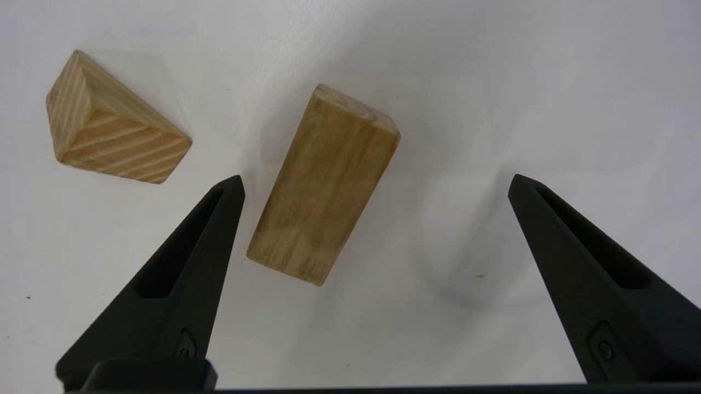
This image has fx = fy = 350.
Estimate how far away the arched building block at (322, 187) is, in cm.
10.5
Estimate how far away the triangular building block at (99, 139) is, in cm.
11.5
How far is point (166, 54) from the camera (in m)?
0.122
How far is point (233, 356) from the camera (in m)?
0.180
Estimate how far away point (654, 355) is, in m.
0.064
